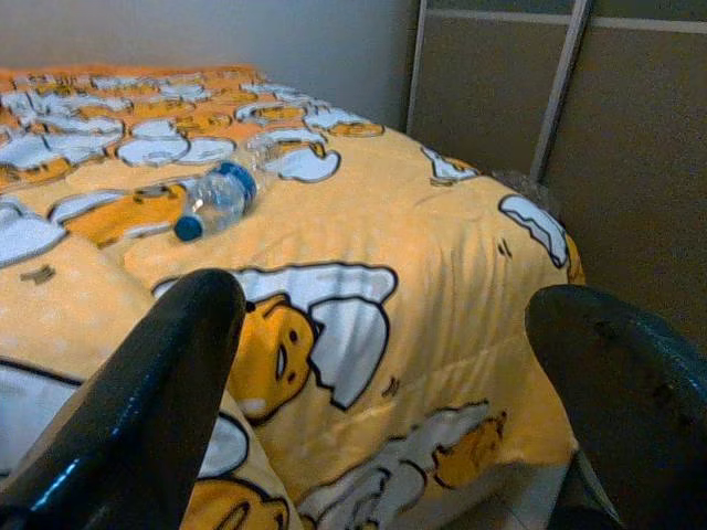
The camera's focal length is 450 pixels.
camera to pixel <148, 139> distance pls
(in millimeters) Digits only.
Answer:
768
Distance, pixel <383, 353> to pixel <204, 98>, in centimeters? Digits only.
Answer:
85.9
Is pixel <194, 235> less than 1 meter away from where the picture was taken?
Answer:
yes
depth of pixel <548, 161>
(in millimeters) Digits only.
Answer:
1338
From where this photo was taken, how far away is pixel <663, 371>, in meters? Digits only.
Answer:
0.065
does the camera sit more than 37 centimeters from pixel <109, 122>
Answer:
yes
